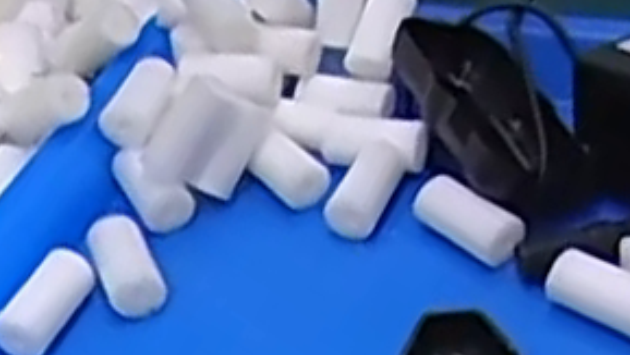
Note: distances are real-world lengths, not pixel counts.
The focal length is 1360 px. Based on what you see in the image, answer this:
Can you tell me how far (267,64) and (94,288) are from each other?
12.5cm

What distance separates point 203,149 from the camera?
1.736 feet

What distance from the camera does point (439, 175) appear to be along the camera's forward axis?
0.514m

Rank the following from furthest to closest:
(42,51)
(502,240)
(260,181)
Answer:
(42,51) > (260,181) > (502,240)

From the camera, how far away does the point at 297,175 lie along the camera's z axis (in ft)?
1.777

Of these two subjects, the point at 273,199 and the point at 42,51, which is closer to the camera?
the point at 273,199

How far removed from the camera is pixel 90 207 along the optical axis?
20.70 inches

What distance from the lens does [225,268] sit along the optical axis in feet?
1.723

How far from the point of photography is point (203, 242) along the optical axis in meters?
0.533

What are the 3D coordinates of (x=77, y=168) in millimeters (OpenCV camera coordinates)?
(-93, -3, 539)

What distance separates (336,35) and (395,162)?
0.079m

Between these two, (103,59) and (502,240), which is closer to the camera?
(502,240)

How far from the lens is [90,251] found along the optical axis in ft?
1.663

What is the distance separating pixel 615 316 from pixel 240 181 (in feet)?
0.535

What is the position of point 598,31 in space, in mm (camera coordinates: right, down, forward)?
(119, -61, 568)

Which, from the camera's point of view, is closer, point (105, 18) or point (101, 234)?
point (101, 234)

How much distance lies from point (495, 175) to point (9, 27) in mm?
224

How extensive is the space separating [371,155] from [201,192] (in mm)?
69

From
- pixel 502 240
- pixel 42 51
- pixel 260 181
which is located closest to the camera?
pixel 502 240

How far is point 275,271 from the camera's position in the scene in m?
0.523

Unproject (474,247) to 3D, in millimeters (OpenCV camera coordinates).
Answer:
(59, 26, 500)

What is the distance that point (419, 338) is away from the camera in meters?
0.456
